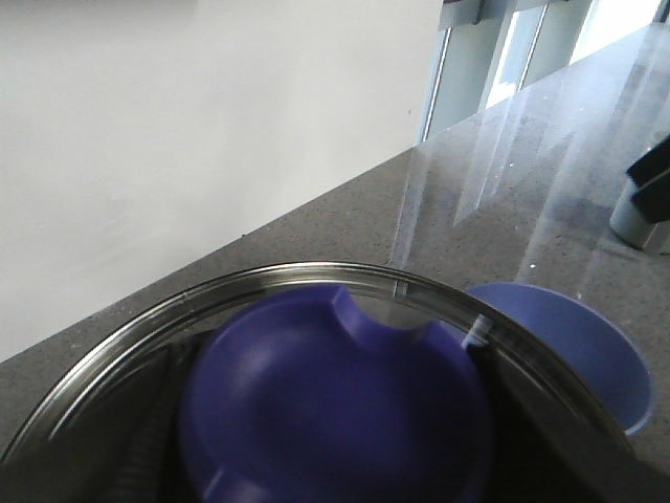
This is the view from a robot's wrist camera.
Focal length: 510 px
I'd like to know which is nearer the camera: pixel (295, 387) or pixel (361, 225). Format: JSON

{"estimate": "pixel (295, 387)"}

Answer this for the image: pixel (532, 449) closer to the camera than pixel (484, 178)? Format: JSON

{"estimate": true}

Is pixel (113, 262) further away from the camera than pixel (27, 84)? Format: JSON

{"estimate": true}

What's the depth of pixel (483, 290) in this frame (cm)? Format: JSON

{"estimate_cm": 44.1}

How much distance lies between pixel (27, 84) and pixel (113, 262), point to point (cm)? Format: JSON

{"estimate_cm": 16.1}

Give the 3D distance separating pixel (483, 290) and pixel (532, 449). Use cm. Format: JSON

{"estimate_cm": 36.4}

